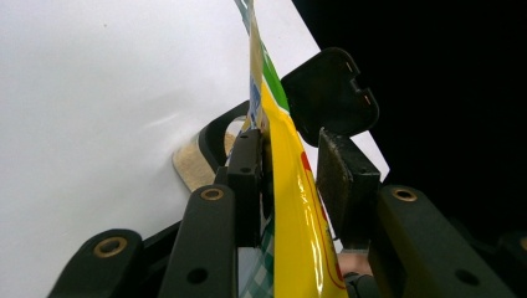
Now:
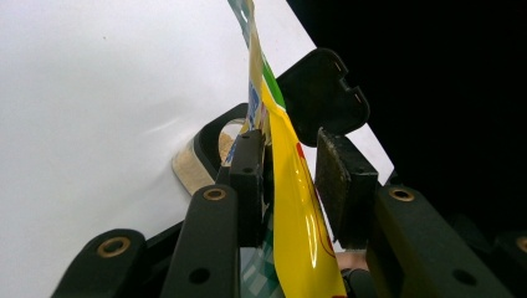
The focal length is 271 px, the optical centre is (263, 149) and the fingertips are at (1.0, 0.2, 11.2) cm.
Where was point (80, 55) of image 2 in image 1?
[79, 42]
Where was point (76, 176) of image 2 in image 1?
[72, 170]
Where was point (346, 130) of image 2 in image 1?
[354, 131]
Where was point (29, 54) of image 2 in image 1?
[26, 38]
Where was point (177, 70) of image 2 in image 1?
[179, 62]
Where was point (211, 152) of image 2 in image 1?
[217, 148]
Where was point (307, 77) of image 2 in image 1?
[316, 76]
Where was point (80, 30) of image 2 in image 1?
[80, 16]
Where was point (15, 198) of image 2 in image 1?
[8, 190]
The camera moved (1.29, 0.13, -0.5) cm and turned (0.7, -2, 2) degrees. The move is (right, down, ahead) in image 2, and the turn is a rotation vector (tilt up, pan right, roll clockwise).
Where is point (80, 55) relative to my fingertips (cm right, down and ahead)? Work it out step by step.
In image 1: (79, 42)
Lens distortion: small
Without the rotation = (79, 42) rotated by (-0.7, 2, -2) degrees = (90, 54)
Parallax in x = 90 − 80 = 10 px
Pixels from centre = 90 − 263 = -173 px
Depth = (focal length × move right − pixels from centre × move ahead) / parallax = (271 × 1.29 − (-173) × (-0.5)) / 10 = (349.59 − 86.5) / 10 = 263.09 / 10 = 26.3 cm
Right of the camera ≈ -18.0 cm
Down from the camera ≈ -9.3 cm
From the fingertips = (right, down, depth) − fingertips = (-18.0, -9.3, 26.3) − (1.0, 0.2, 11.2) = (-19.0, -9.5, 15.1) cm
Between the fingers? no
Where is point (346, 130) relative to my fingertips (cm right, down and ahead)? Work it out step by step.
In image 1: (354, 131)
Lens distortion: small
Without the rotation = (354, 131) rotated by (-0.7, 2, -2) degrees = (364, 131)
Parallax in x = 364 − 346 = 18 px
Pixels from centre = 364 − 263 = 101 px
Depth = (focal length × move right − pixels from centre × move ahead) / parallax = (271 × 1.29 − 101 × (-0.5)) / 18 = (349.59 − (-50.5)) / 18 = 400.09 / 18 = 22.2 cm
Right of the camera = (x − centre x) × depth / focal length = (346 − 263) × 22.2 / 271 = 6.8 cm
Down from the camera = (y − centre y) × depth / focal length = (130 − 149) × 22.2 / 271 = -1.6 cm
From the fingertips = (right, down, depth) − fingertips = (6.8, -1.6, 22.2) − (1.0, 0.2, 11.2) = (5.8, -1.8, 11.0) cm
Between the fingers? no
